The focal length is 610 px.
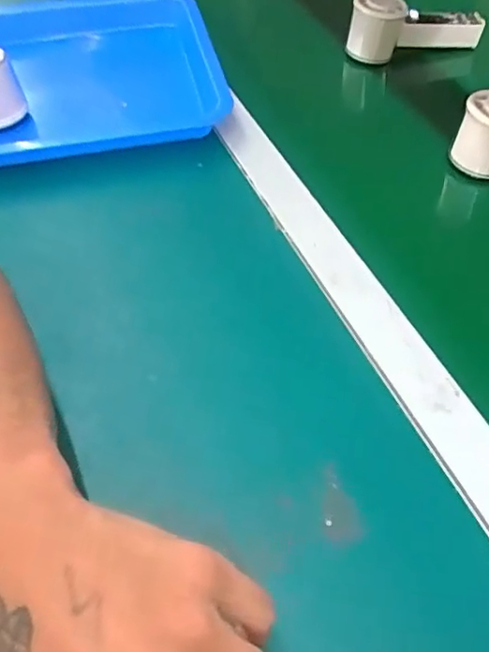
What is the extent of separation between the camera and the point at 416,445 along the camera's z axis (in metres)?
0.376

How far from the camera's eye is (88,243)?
19.92 inches

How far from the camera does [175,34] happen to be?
0.677m

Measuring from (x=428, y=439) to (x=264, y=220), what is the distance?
221 millimetres

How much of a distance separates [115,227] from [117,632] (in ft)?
1.161

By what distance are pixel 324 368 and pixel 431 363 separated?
7.4 centimetres

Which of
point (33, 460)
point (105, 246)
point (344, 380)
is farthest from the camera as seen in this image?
point (105, 246)

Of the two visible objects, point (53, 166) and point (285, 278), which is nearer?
point (285, 278)

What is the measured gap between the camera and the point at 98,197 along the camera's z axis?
53.2cm

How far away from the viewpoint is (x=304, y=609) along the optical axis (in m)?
0.335

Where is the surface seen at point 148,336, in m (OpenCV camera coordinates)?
(-0.070, 0.007, 0.444)

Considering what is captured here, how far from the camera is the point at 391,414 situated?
38.9 centimetres

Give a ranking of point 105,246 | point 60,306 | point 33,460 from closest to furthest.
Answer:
1. point 33,460
2. point 60,306
3. point 105,246

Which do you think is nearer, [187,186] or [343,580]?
[343,580]

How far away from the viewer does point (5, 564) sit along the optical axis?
0.762 feet

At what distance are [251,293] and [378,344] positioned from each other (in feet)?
0.333

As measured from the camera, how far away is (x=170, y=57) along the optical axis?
69.6 centimetres

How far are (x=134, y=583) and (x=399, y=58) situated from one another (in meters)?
0.635

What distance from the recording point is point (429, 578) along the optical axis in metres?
0.336

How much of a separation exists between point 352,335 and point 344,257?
7.3cm

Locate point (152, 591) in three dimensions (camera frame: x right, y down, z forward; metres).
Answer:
(-0.034, 0.098, 0.237)

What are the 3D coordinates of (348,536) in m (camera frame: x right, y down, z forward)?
(0.059, 0.116, 0.349)

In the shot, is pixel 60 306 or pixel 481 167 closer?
pixel 60 306
